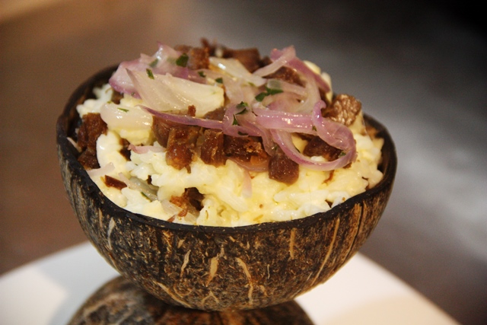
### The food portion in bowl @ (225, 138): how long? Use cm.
close to 10 centimetres

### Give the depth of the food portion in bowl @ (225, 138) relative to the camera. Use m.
0.31 metres, roughly.

